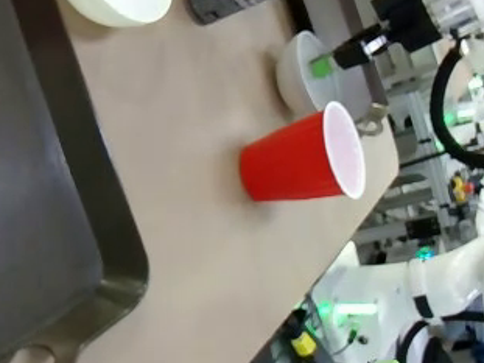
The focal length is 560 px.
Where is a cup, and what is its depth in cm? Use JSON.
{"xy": [310, 159], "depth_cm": 52.0}
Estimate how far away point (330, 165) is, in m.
0.506
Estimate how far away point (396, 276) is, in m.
0.974
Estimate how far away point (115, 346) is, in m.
0.387
